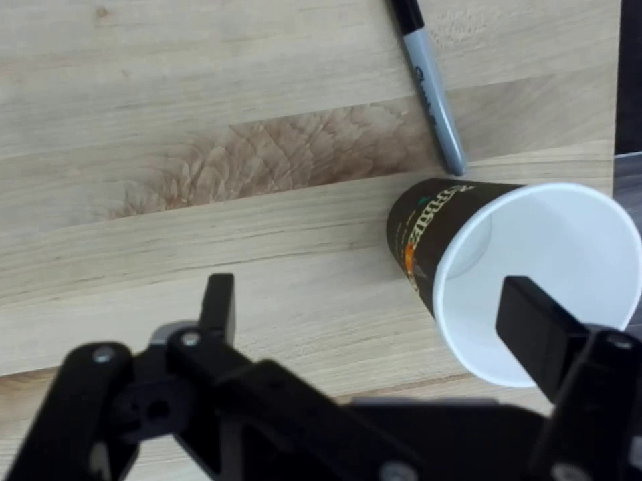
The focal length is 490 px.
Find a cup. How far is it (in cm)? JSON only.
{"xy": [489, 248], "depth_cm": 28.8}
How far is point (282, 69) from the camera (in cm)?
27.2
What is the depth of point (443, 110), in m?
0.275
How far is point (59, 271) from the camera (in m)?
0.290
